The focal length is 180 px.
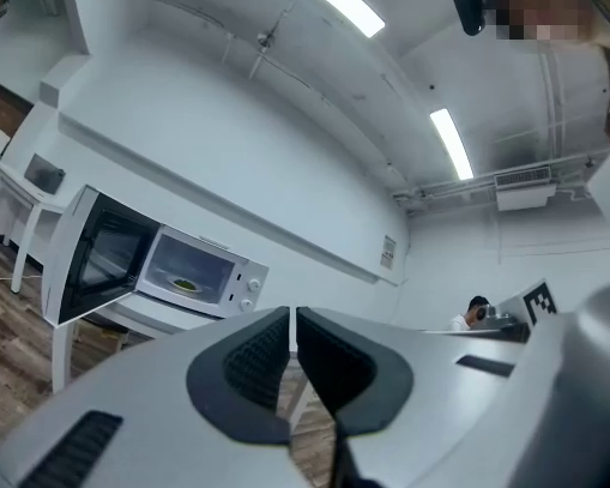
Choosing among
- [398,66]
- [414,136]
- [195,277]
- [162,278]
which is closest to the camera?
[162,278]

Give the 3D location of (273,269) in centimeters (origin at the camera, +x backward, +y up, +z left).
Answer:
(-204.4, -29.2, 35.1)

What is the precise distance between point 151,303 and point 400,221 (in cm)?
388.9

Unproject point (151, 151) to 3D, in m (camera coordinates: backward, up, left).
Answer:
(-1.189, 0.824, 1.409)

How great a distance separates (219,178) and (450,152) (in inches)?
102.83

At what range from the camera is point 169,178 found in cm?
138.7

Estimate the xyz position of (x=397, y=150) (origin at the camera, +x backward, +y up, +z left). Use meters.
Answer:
(-2.475, 1.419, -1.478)

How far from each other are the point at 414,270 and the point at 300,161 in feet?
9.680

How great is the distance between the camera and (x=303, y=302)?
2.281 metres

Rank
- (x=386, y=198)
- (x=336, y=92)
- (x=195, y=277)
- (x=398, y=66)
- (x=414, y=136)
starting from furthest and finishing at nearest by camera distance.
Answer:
(x=386, y=198), (x=414, y=136), (x=336, y=92), (x=398, y=66), (x=195, y=277)

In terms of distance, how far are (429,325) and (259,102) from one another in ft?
13.820

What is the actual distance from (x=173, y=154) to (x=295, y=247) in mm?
1670

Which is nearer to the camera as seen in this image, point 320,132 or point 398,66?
point 398,66

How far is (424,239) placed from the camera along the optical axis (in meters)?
3.330

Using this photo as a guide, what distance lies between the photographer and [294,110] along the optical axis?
6.646 feet

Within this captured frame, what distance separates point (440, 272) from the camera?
2.890 m

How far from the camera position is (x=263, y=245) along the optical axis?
1.964 metres

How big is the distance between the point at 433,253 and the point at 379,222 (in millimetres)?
1285

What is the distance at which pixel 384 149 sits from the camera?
2.438m

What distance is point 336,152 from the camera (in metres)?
2.432

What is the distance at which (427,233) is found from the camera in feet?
10.916

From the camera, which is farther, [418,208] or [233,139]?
[418,208]

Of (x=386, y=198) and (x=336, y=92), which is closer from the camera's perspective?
(x=336, y=92)
